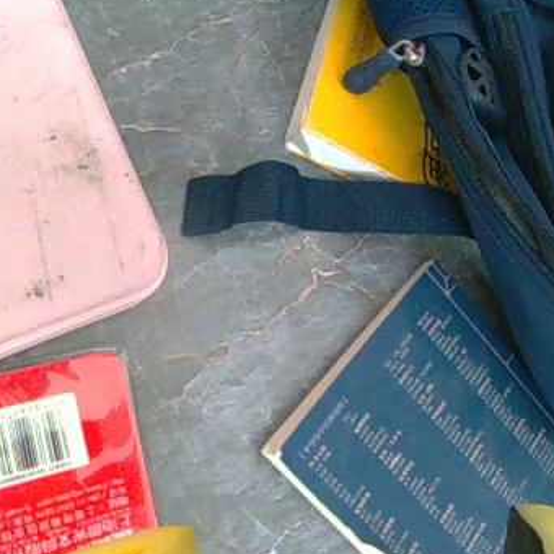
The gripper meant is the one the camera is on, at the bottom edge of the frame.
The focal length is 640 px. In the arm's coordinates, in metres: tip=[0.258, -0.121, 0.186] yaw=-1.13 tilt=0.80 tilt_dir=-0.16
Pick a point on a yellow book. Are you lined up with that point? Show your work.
Yellow book: at (359, 114)
Where the gripper would land if lowered straight down: (132, 471)
Gap right in the image ≈ 0.092 m
Gap up in the image ≈ 0.156 m
Image right, in the arm's axes = (cos(yaw), sin(yaw)) = (cos(-1.13), sin(-1.13)) = (0.427, -0.904)
Image up, in the arm's axes = (-sin(yaw), cos(yaw)) = (0.904, 0.427)
Move = gap right × image right + gap up × image up = 0.092 × (0.427, -0.904) + 0.156 × (0.904, 0.427) = (0.180, -0.017) m
Goal = tip + move = (0.258, -0.121) + (0.180, -0.017) = (0.438, -0.138) m
Distance to move = √(0.180² + (-0.017)²) = 0.181 m
Lined up (within 0.02 m)? 0.181 ≥ 0.02, so no
